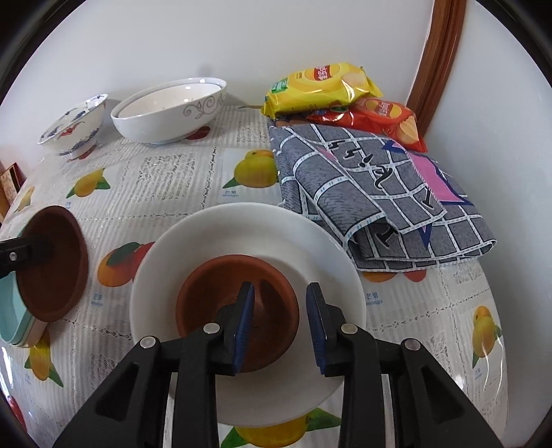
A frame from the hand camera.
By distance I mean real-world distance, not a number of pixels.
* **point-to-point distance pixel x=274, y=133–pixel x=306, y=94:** 11.0 centimeters
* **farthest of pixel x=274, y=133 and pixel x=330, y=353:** pixel x=274, y=133
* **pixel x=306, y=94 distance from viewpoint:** 26.5 centimeters
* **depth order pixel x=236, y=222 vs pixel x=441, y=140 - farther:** pixel x=441, y=140
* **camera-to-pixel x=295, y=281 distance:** 13.0 centimeters
